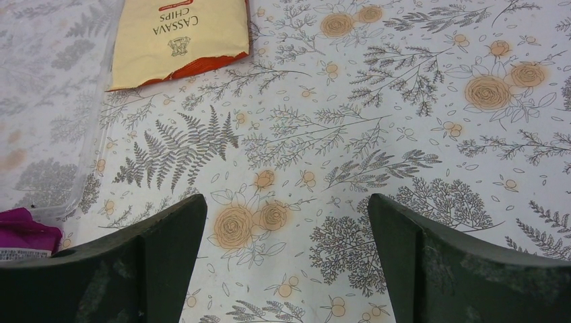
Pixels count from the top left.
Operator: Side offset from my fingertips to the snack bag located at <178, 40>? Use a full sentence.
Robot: Measured left/right from the fingertips, the snack bag located at <178, 40> sits 143mm to the left.
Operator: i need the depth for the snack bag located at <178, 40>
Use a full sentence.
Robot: The z-distance from the camera to the snack bag located at <178, 40> is 378mm.
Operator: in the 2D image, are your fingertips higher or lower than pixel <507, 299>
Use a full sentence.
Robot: The fingertips are higher in the 2D image.
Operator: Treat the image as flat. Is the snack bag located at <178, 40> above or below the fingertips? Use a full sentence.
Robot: In the image, the snack bag located at <178, 40> is above the fingertips.
